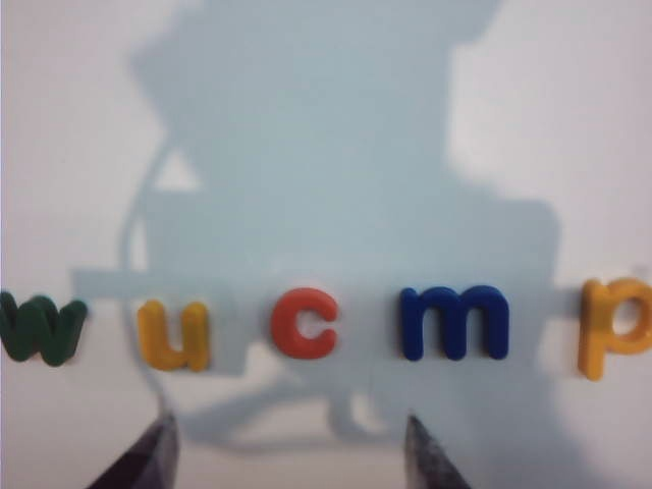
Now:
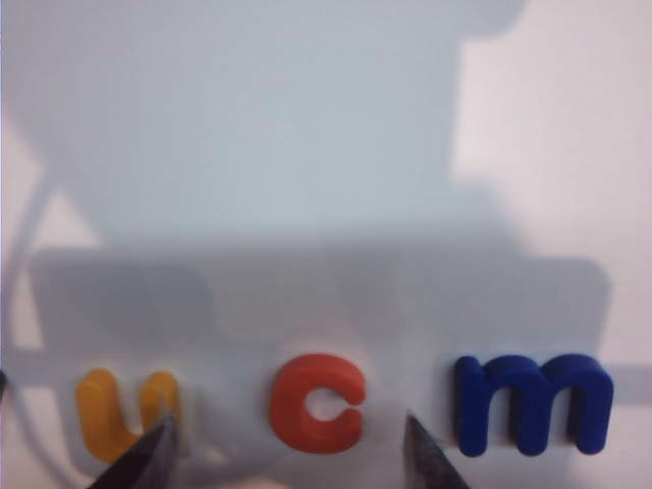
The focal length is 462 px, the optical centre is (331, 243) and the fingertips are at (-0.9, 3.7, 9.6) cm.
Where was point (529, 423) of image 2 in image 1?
[451, 335]
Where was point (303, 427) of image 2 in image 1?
[294, 340]
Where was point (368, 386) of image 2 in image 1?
[339, 309]
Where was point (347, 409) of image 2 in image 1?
[325, 327]
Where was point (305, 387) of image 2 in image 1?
[296, 310]
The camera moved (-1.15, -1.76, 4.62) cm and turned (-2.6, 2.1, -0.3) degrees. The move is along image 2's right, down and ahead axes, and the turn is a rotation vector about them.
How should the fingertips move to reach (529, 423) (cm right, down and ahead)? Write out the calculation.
In image 1: (451, 335)
Lens distortion: small
With the camera's turn undone = (451, 335) rotated by (2.6, -2.1, 0.3) degrees = (432, 313)
Shift in y = 313 - 423 = -110 px
Pixels from centre = 313 - 243 = 70 px
Depth = (focal length * move down - pixels from centre * move ahead) / shift = (462 * (-1.76) - 70 * 4.62) / (-110) = (-813.12 - 323.4) / (-110) = -1136.52 / (-110) = 10.3 cm
Right of the camera = (x - centre x) * depth / focal length = (529 - 331) * 10.3 / 462 = 4.4 cm
Down from the camera = (y - centre y) * depth / focal length = (423 - 243) * 10.3 / 462 = 4.0 cm
From the fingertips = (right, down, depth) - fingertips = (4.4, 4.0, 10.3) - (-0.9, 3.7, 9.6) = (5.3, 0.3, 0.7) cm
Between the fingers? no
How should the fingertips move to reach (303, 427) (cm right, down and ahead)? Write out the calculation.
In image 1: (294, 340)
Lens distortion: small
With the camera's turn undone = (294, 340) rotated by (2.6, -2.1, 0.3) degrees = (277, 318)
Shift in y = 318 - 427 = -109 px
Pixels from centre = 318 - 243 = 75 px
Depth = (focal length * move down - pixels from centre * move ahead) / shift = (462 * (-1.76) - 75 * 4.62) / (-109) = (-813.12 - 346.5) / (-109) = -1159.62 / (-109) = 10.6 cm
Right of the camera = (x - centre x) * depth / focal length = (303 - 331) * 10.6 / 462 = -0.6 cm
Down from the camera = (y - centre y) * depth / focal length = (427 - 243) * 10.6 / 462 = 4.2 cm
From the fingertips = (right, down, depth) - fingertips = (-0.6, 4.2, 10.6) - (-0.9, 3.7, 9.6) = (0.3, 0.5, 1.0) cm
Between the fingers? maybe
